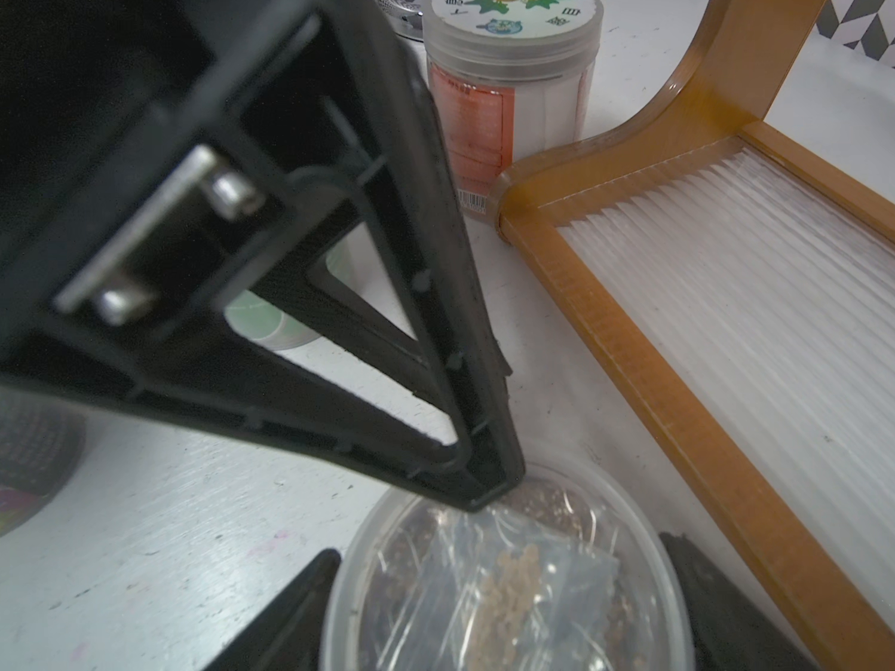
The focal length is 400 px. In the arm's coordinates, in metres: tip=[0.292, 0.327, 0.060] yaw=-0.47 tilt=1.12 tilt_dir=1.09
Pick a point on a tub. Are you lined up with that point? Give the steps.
Tub: pixel (508, 600)
Going straight down, the gripper lands at: (491, 557)
Offset right in the image ~ 0.004 m
Offset up in the image ~ -0.007 m
Image right, in the arm's axes = (cos(yaw), sin(yaw)) = (cos(-0.47), sin(-0.47)) = (0.892, -0.453)
Image up, in the arm's axes = (-sin(yaw), cos(yaw)) = (0.453, 0.892)
Move = offset right * image right + offset up * image up = 0.004 * (0.892, -0.453) + (-0.007) * (0.453, 0.892) = (0.000, -0.008) m
New position = tip + move = (0.292, 0.327) + (0.000, -0.008) = (0.292, 0.319) m
Distance to move = sqrt(0.000**2 + (-0.008)**2) = 0.008 m
Lined up (within 0.02 m)? 0.008 < 0.02, so yes
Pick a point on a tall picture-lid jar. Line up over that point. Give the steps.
Tall picture-lid jar: pixel (515, 66)
Going straight down, the gripper lands at: (491, 557)
Offset right in the image ~ 0.012 m
Offset up in the image ~ 0.171 m
Image right, in the arm's axes = (cos(yaw), sin(yaw)) = (cos(-0.47), sin(-0.47)) = (0.892, -0.453)
Image up, in the arm's axes = (-sin(yaw), cos(yaw)) = (0.453, 0.892)
Move = offset right * image right + offset up * image up = 0.012 * (0.892, -0.453) + 0.171 * (0.453, 0.892) = (0.088, 0.147) m
New position = tip + move = (0.292, 0.327) + (0.088, 0.147) = (0.380, 0.474) m
Distance to move = sqrt(0.088**2 + 0.147**2) = 0.171 m
Lined up to begin with (within 0.02 m)? 0.171 >= 0.02, so no
